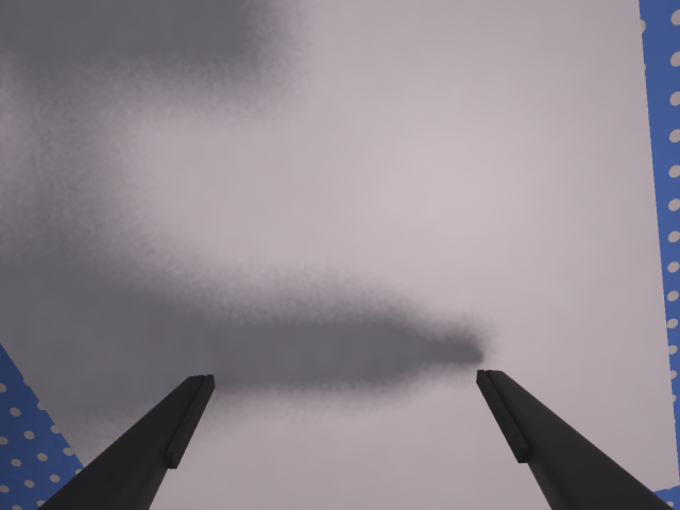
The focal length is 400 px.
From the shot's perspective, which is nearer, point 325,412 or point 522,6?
point 522,6

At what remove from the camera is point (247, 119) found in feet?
0.364

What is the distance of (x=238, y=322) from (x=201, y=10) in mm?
89

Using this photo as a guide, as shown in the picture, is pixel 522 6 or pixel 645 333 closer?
pixel 522 6

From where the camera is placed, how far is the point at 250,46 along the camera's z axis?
4.15 inches

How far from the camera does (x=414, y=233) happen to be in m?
0.122

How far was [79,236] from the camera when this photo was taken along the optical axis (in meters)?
0.121

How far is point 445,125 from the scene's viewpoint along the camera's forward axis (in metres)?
0.112

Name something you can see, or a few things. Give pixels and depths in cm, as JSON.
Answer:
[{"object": "box", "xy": [335, 239], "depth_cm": 12.2}]

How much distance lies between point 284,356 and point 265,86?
0.274 ft

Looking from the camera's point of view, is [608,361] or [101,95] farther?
[608,361]

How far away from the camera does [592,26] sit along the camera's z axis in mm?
105

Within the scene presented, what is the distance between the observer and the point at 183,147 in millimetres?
113

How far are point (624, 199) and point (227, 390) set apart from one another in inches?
5.50

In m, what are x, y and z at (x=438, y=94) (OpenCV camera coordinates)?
(0.027, -0.044, 0.110)

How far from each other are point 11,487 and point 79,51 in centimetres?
21.7

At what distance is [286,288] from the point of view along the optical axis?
0.127 meters

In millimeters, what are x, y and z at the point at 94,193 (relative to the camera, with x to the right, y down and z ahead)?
(-72, -18, 117)
